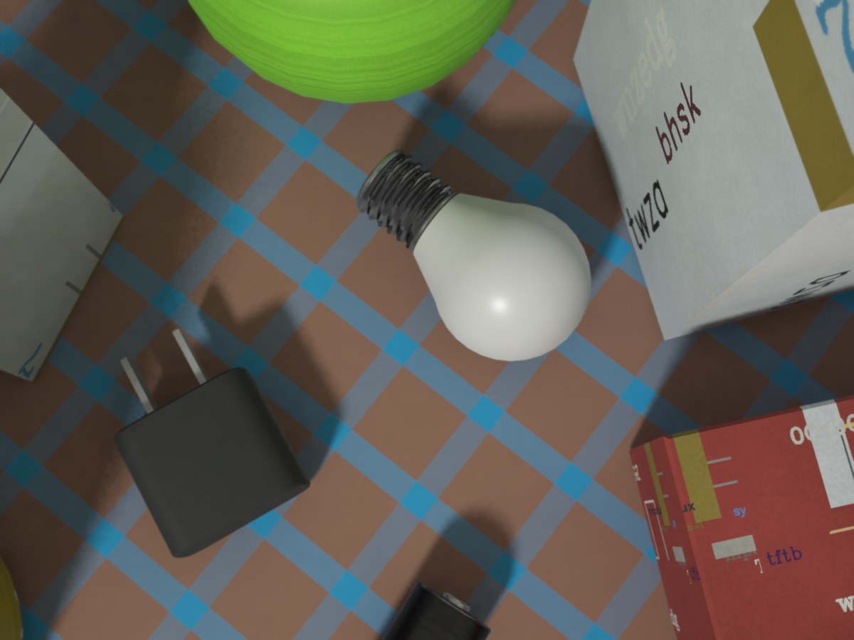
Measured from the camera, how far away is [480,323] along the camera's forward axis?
0.21 meters

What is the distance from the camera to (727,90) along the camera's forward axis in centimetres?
16.0

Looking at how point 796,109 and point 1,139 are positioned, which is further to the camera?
point 1,139

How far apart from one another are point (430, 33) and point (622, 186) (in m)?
0.06

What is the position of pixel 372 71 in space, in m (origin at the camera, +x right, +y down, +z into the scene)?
(-0.011, -0.050, 0.203)

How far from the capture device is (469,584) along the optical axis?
0.728ft

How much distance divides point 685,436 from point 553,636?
0.190 ft

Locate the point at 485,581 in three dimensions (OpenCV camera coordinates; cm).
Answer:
(1.3, 5.7, 22.2)

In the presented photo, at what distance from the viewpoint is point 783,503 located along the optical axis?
0.625 ft

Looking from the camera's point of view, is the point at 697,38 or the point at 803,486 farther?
the point at 803,486

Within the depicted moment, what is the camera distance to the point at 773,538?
18.9 cm

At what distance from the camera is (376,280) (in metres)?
0.24

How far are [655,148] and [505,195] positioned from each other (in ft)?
0.15

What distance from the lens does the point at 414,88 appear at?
218 mm

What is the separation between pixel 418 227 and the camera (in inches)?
8.51

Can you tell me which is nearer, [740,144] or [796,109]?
[796,109]

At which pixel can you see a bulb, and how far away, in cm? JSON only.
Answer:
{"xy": [484, 260], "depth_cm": 20.4}

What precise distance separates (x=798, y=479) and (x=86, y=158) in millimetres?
174
